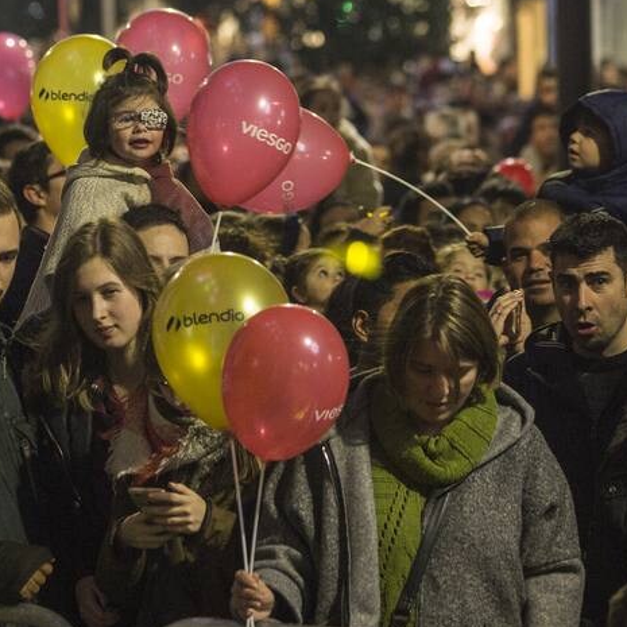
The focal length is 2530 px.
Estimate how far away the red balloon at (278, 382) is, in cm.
549.2
